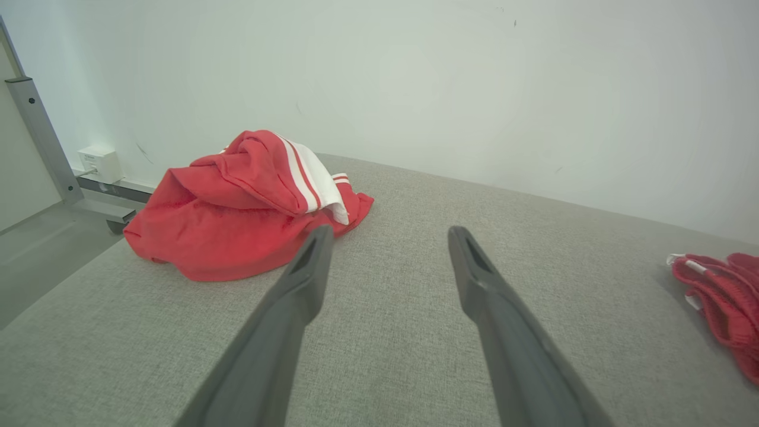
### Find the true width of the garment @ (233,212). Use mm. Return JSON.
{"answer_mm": 98}

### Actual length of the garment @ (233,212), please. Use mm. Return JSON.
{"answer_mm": 158}

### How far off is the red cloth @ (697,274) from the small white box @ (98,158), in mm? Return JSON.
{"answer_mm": 1214}

